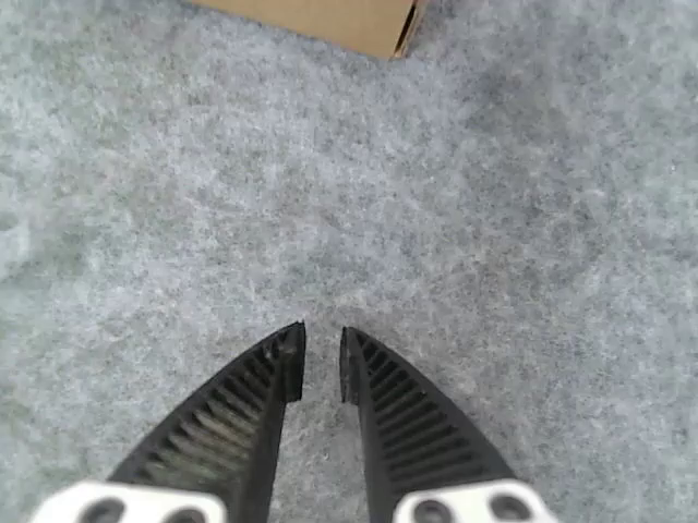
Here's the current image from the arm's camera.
What's the range from the camera to the spot at (465, 372)? In cm, please.

About 14.1 centimetres

What's the range from the camera to the spot at (592, 53)? In cm, please.

About 15.3 centimetres

What's the range from the camera to the spot at (167, 142)? In cm, please.

About 13.9 centimetres

What's the range from the camera to the spot at (617, 178)? In cm, please.

About 15.0 centimetres

What's the range from the camera to the spot at (430, 98)? In cm, please.

About 14.7 centimetres

